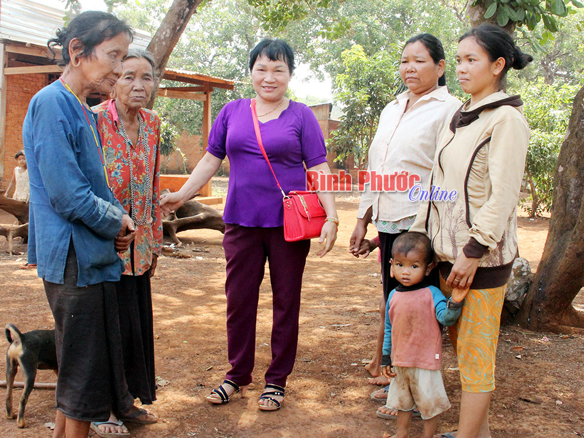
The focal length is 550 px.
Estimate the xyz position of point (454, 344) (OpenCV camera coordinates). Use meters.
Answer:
(0.77, 0.59, 2.64)

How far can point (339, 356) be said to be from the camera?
12.7 ft

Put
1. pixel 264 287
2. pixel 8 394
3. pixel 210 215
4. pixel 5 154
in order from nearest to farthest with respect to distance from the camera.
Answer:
pixel 8 394
pixel 264 287
pixel 210 215
pixel 5 154

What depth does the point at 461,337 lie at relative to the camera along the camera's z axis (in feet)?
7.99

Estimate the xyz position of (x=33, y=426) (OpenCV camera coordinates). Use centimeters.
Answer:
(-129, 104, 272)

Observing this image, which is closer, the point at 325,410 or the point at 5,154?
the point at 325,410

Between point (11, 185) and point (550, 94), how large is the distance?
11.5 m

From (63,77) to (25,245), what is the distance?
249 inches

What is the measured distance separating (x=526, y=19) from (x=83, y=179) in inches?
136

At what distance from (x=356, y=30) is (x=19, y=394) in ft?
80.6

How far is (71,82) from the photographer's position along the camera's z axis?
2.17m

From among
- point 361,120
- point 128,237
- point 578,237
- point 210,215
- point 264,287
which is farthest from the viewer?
point 361,120

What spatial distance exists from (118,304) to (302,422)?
115cm

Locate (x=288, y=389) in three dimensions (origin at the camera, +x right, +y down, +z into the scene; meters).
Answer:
(-0.02, 1.02, 3.31)

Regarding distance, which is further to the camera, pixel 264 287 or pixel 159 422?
pixel 264 287

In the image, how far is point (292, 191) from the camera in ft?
9.50

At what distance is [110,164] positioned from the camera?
252cm

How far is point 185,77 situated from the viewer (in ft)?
39.9

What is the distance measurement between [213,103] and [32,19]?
13382mm

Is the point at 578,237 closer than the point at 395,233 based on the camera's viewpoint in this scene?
No

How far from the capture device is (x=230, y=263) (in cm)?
305

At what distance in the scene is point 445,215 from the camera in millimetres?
2415

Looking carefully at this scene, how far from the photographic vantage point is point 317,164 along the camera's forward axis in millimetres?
2994
